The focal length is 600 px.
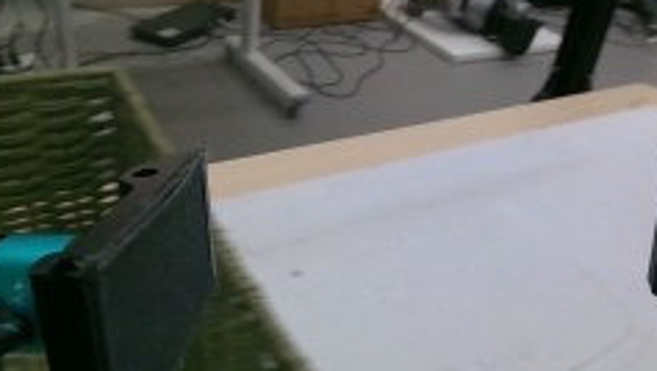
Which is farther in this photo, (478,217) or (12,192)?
(478,217)

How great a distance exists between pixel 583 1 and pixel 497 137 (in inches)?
41.73

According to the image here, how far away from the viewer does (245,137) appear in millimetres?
1788

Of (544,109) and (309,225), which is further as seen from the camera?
(544,109)

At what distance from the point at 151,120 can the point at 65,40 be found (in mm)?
1624

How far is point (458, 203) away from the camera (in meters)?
0.478

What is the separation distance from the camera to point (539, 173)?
52.7 centimetres

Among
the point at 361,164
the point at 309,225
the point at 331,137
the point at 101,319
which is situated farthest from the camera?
the point at 331,137

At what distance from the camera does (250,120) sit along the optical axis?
6.144ft

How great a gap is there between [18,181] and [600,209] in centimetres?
42.5

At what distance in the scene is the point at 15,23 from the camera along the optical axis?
7.273ft

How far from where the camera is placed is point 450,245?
43.3cm

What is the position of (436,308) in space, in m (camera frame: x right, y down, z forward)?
(0.069, 0.078, 0.380)

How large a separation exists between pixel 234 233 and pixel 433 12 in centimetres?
256.7

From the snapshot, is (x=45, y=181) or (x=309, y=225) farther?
(x=309, y=225)

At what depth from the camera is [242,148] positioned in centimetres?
174.0

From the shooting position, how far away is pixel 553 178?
524 mm

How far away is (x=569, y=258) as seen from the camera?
434 mm

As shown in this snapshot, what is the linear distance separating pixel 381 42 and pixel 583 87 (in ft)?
3.776

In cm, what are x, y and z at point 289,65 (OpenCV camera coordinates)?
(-14.1, -45.2, 225.0)

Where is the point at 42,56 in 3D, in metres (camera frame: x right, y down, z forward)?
(-0.922, -0.421, 2.004)

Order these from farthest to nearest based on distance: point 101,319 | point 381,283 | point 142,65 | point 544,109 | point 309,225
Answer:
point 142,65 > point 544,109 > point 309,225 > point 381,283 > point 101,319

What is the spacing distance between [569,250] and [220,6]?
7.467ft
